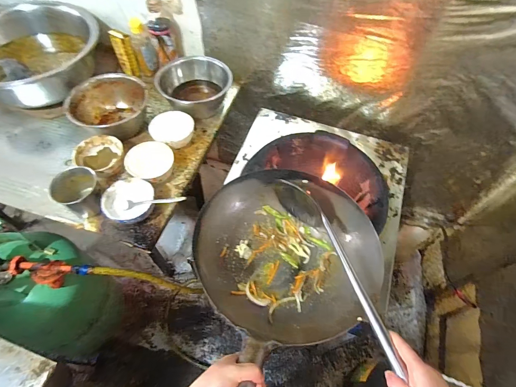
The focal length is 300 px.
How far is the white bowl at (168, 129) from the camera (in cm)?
79.8
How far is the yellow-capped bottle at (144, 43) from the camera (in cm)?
90.6
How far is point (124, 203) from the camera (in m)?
0.659
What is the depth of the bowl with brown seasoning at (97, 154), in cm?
75.8
